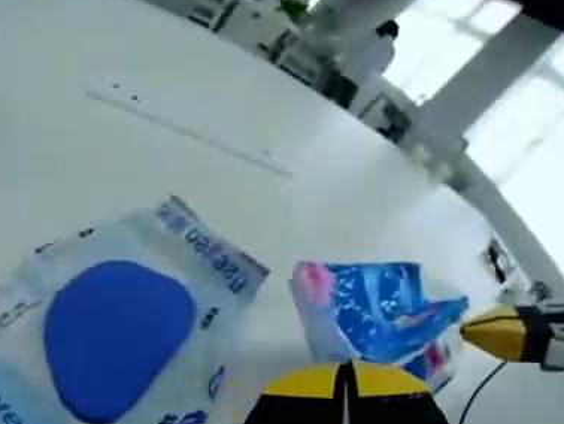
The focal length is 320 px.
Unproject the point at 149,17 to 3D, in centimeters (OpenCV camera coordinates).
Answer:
(-33.2, -45.5, 59.9)

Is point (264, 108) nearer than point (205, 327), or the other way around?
point (205, 327)

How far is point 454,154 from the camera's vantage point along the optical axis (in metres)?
1.32

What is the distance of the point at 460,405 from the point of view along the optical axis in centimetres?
27.3

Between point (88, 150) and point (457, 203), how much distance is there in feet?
4.41

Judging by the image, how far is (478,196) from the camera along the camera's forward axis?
212.8cm

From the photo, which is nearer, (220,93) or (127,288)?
(127,288)

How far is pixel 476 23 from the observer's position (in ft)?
8.08

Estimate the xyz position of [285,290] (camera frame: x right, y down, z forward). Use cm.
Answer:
(0.2, 6.8, 27.1)

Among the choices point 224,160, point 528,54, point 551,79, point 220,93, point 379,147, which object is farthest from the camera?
point 528,54

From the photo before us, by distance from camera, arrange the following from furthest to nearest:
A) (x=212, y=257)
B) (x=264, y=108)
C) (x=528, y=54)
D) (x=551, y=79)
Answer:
(x=528, y=54) → (x=551, y=79) → (x=264, y=108) → (x=212, y=257)

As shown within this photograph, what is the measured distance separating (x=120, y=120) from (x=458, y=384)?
0.50 metres

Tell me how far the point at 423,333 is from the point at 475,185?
97.45 inches

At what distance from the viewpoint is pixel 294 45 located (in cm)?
289.3

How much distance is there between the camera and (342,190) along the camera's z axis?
20.15 inches

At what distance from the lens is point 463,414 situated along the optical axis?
0.26 meters

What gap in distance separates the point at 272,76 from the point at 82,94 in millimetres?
589

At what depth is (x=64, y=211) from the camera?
0.19 m

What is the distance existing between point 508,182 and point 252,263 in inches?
96.27

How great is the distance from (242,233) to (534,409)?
600 millimetres

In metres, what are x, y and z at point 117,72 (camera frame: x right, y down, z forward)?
(-0.230, -0.187, 0.356)

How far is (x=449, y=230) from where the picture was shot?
79.4 cm

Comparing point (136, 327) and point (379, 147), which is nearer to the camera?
point (136, 327)
